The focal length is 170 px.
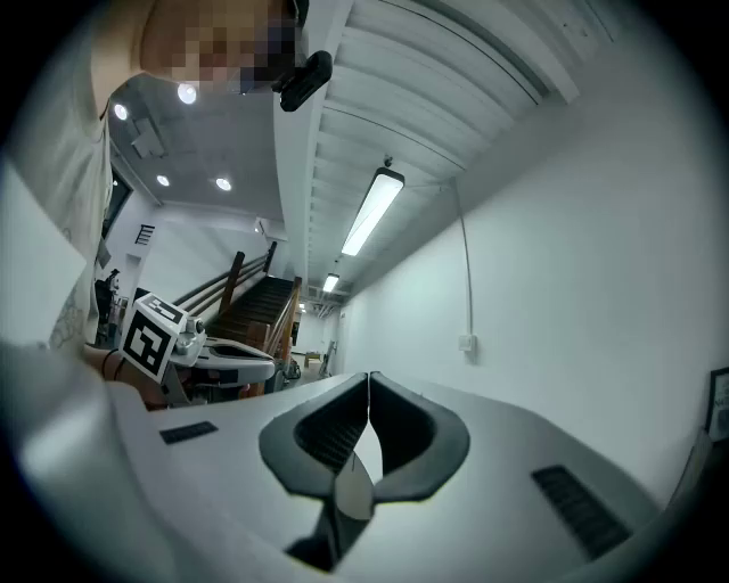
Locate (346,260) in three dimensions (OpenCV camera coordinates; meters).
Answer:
(-0.365, -0.519, 3.017)

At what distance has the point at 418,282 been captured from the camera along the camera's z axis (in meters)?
1.50

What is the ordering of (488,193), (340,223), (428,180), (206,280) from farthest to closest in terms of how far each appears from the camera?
(206,280) → (340,223) → (428,180) → (488,193)

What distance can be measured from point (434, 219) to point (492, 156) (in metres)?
0.69

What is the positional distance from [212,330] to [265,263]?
3.07m

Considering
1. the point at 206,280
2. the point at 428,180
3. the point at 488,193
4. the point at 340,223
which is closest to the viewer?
the point at 488,193

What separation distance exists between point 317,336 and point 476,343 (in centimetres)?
472.1

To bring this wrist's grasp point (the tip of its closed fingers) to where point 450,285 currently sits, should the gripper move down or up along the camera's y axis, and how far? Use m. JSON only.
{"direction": "up", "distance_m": 0.082}

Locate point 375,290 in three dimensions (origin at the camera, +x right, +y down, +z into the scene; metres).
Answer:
(0.119, 0.022, 2.597)

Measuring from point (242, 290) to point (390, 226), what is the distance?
3.88 meters

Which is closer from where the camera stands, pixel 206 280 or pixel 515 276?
pixel 515 276

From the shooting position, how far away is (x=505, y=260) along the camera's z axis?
0.73m

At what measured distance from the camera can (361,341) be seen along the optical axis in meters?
2.73

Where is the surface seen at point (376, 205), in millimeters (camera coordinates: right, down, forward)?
(66, -613, 1188)

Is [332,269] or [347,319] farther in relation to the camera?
[347,319]

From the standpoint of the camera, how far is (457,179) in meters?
1.17

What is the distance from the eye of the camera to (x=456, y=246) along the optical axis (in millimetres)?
1114

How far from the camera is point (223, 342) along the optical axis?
0.673 ft

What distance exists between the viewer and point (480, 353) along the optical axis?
30.38 inches

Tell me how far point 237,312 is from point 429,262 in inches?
150.22

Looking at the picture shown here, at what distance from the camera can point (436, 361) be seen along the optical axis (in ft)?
3.49

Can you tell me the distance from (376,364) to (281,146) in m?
2.25

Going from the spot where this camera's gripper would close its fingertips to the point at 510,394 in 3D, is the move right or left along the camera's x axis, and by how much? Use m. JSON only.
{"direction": "right", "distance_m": 0.624}

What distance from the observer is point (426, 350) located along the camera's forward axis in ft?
3.92

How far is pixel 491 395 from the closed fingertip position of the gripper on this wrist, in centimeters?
90.9

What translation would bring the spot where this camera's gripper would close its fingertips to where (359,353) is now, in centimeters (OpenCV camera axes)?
(-12.4, 98.4, 258.5)

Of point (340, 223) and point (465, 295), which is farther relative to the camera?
point (340, 223)
